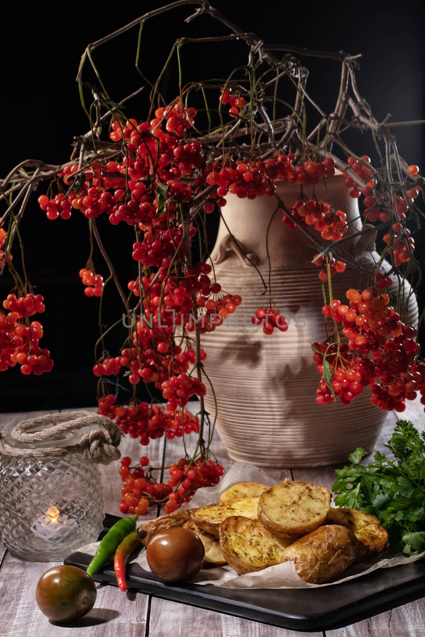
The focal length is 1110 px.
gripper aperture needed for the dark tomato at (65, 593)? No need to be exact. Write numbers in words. Two inches.
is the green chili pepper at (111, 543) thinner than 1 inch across Yes.
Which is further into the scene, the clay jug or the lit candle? The clay jug.
